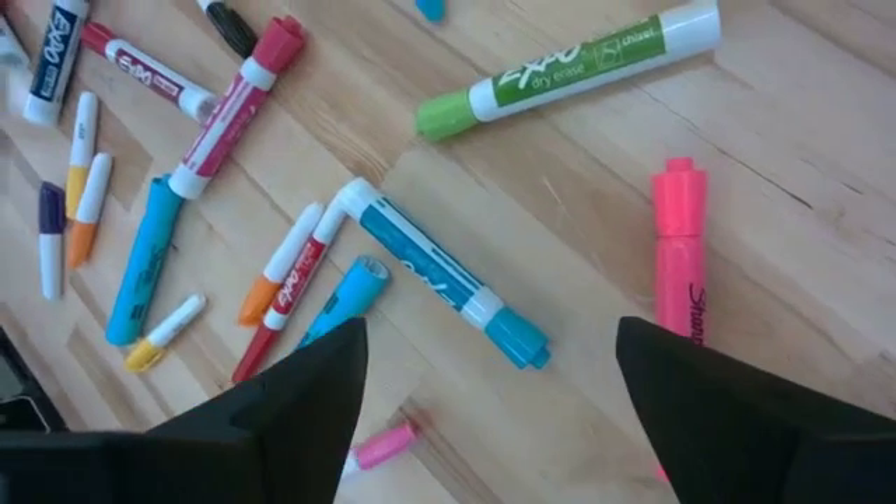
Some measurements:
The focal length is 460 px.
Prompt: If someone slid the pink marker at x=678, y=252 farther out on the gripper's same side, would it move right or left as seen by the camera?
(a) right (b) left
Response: a

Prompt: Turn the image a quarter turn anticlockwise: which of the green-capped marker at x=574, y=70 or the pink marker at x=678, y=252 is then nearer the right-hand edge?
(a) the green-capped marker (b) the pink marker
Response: b

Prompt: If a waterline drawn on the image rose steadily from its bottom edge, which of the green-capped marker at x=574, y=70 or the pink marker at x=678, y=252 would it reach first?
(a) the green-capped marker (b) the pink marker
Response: b

